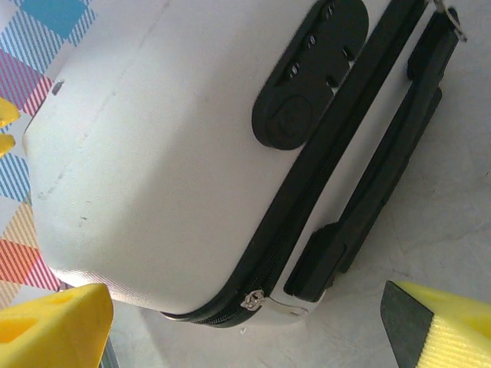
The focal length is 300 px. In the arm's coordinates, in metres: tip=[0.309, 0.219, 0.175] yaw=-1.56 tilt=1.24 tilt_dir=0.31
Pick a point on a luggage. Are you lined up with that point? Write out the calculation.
Luggage: at (219, 146)
Spot straight below the gripper: (415, 361)
Error right in the picture ≈ -0.010 m
Error up in the picture ≈ 0.069 m
Picture right, in the arm's axes = (cos(yaw), sin(yaw)) = (cos(-1.56), sin(-1.56)) = (0.011, -1.000)
Picture up, in the arm's axes = (-sin(yaw), cos(yaw)) = (1.000, 0.011)
Move = error right × picture right + error up × picture up = -0.010 × (0.011, -1.000) + 0.069 × (1.000, 0.011) = (0.069, 0.011) m
New position = tip + move = (0.309, 0.219) + (0.069, 0.011) = (0.378, 0.230) m
Length of the move = √(0.069² + 0.011²) = 0.070 m
Lined up (within 0.02 m)? 0.070 ≥ 0.02, so no
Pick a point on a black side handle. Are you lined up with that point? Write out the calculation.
Black side handle: at (331, 249)
Spot straight below the gripper: (415, 361)
Error right in the picture ≈ -0.008 m
Error up in the picture ≈ 0.053 m
Picture right, in the arm's axes = (cos(yaw), sin(yaw)) = (cos(-1.56), sin(-1.56)) = (0.011, -1.000)
Picture up, in the arm's axes = (-sin(yaw), cos(yaw)) = (1.000, 0.011)
Move = error right × picture right + error up × picture up = -0.008 × (0.011, -1.000) + 0.053 × (1.000, 0.011) = (0.053, 0.009) m
New position = tip + move = (0.309, 0.219) + (0.053, 0.009) = (0.362, 0.228) m
Length of the move = √(0.053² + 0.009²) = 0.054 m
Lined up (within 0.02 m)? 0.054 ≥ 0.02, so no
